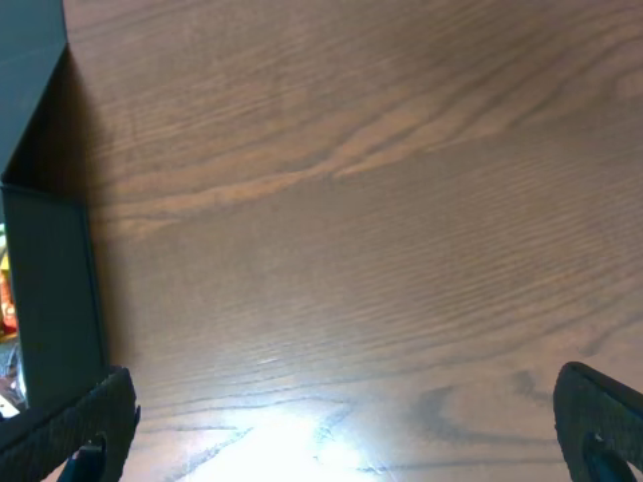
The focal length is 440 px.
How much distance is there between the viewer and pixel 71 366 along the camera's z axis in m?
0.34

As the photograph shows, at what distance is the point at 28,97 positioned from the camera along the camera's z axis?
0.38m

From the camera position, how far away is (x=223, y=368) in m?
0.36

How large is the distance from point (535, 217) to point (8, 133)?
0.42 metres

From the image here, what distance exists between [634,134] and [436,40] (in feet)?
0.55

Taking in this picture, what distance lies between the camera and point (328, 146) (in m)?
0.36

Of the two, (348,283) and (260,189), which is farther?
(260,189)

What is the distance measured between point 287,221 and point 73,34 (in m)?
0.29

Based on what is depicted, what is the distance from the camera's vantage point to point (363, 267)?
0.34m

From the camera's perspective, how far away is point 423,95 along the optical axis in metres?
0.35

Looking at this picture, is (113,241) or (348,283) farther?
(113,241)

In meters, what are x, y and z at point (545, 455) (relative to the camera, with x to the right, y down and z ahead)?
(0.161, 0.154, 0.303)

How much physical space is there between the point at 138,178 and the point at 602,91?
1.273 ft

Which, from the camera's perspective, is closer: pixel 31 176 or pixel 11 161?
pixel 11 161

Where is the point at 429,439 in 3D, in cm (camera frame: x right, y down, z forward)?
(8.1, 14.8, 32.0)

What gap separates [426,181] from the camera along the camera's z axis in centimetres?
34.0

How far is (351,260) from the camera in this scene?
34.6 cm

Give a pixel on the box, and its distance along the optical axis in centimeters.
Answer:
(42,255), 34.0 centimeters
